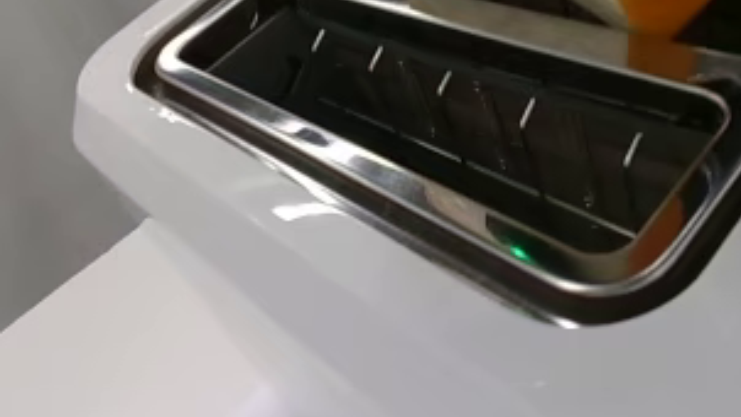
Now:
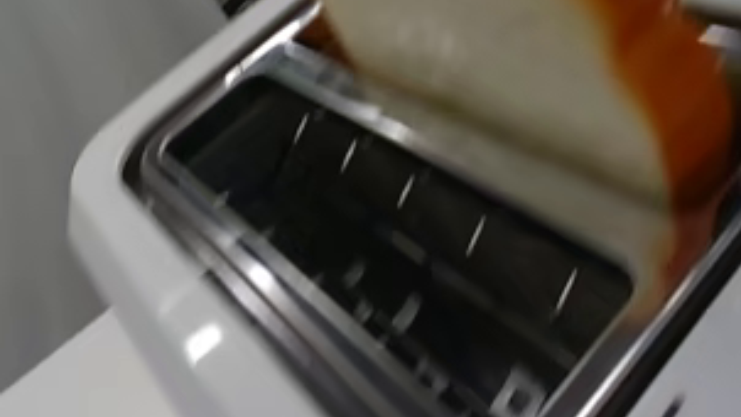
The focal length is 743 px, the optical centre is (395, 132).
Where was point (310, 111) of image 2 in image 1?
[329, 20]
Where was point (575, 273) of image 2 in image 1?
[636, 133]
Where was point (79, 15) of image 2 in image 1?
[15, 1]
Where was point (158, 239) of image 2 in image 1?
[189, 131]
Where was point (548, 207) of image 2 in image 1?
[609, 68]
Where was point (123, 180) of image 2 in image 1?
[138, 85]
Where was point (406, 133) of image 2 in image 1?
[445, 21]
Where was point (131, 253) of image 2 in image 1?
[161, 146]
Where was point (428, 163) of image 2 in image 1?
[471, 47]
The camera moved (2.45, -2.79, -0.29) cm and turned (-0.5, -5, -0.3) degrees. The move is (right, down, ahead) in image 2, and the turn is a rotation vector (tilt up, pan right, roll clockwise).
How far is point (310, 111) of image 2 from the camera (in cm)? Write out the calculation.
Match in image 1: (329, 20)
Lens distortion: small
Corrected for the turn = (329, 20) rotated by (0.5, 5, 0.3) degrees = (395, 14)
Shift in y = 14 − 111 = -97 px
Pixels from centre = 14 − 132 = -118 px
Depth = (focal length × move down − pixels from centre × move ahead) / shift = (743 × (-2.79) − (-118) × (-0.29)) / (-97) = (-2072.97 − 34.22) / (-97) = -2107.19 / (-97) = 21.7 cm
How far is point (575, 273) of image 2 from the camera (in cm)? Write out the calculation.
Match in image 1: (636, 133)
Lens distortion: small
Corrected for the turn = (636, 133) rotated by (0.5, 5, 0.3) degrees = (710, 128)
Shift in y = 128 − 273 = -145 px
Pixels from centre = 128 − 132 = -4 px
Depth = (focal length × move down − pixels from centre × move ahead) / shift = (743 × (-2.79) − (-4) × (-0.29)) / (-145) = (-2072.97 − 1.16) / (-145) = -2074.13 / (-145) = 14.3 cm
